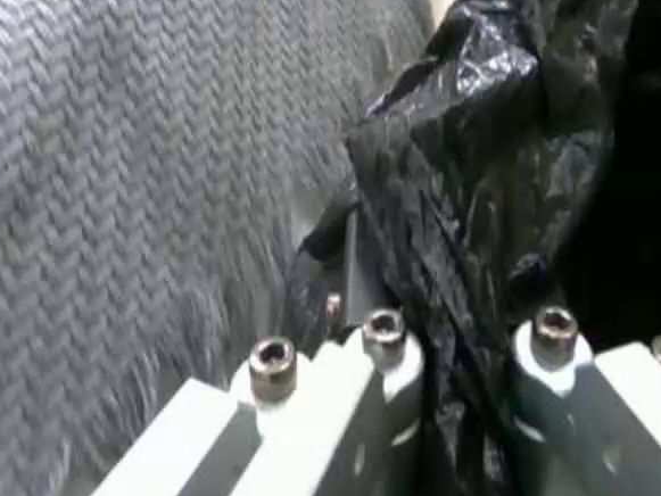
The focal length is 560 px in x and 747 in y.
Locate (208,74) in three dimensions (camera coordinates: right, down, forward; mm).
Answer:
(-50, -55, 233)

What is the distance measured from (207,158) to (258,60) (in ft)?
0.16

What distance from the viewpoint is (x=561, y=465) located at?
0.09m

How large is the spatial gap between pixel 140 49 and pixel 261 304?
9.0 cm

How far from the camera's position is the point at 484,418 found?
0.10 m

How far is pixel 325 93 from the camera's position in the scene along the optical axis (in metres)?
0.29

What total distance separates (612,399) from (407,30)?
0.995 ft

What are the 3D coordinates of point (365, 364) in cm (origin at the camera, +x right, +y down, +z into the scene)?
(0.6, 1.4, 8.9)

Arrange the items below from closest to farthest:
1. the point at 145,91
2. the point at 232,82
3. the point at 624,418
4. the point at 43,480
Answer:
the point at 624,418 < the point at 43,480 < the point at 145,91 < the point at 232,82

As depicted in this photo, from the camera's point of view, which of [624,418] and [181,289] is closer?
[624,418]

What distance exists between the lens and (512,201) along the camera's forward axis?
108mm

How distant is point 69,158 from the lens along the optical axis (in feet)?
0.61

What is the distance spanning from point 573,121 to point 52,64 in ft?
0.53

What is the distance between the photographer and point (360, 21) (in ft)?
1.07

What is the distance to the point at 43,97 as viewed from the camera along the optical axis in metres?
0.18

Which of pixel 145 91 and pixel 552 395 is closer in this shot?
pixel 552 395

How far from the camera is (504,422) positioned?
0.326ft

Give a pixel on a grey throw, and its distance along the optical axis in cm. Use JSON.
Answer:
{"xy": [64, 132], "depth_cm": 18.6}
